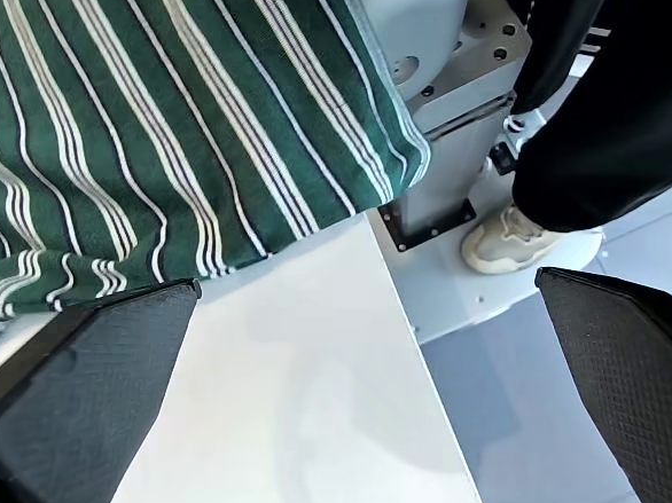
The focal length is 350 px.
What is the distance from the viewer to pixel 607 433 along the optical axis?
71 mm

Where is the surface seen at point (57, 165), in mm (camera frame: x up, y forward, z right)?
(42, 177, -137)

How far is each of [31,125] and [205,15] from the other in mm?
106

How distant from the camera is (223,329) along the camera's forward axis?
0.18 m

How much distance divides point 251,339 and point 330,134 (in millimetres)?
110

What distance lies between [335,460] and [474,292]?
596 millimetres

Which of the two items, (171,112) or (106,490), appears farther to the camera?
(171,112)

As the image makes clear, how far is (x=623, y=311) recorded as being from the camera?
66 mm

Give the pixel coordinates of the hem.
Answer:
[396, 149]

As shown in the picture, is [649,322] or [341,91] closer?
[649,322]

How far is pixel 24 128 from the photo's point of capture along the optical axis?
18.1cm

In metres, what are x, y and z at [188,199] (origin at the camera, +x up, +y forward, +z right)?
(0.024, 0.168, -0.070)

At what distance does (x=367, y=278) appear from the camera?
0.18 metres

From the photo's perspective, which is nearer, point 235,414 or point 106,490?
point 106,490

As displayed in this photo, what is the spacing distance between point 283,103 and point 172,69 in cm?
5.6

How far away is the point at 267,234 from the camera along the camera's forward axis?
160mm

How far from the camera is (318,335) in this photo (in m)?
0.18

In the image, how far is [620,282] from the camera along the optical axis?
0.07 m
